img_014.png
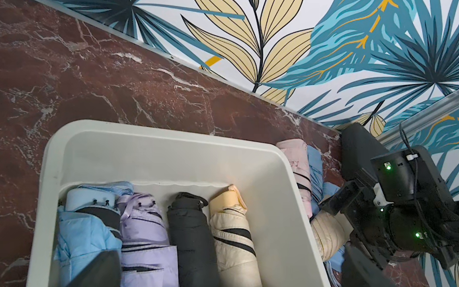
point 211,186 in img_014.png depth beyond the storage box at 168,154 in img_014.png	5 inches.
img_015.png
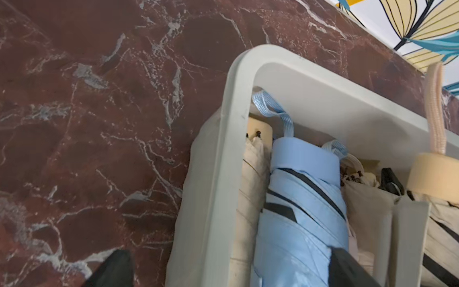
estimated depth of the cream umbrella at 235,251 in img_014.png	15 inches.
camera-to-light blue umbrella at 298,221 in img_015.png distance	7 inches.
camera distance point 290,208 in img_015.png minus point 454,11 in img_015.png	-11 inches.
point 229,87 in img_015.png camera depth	6 inches.
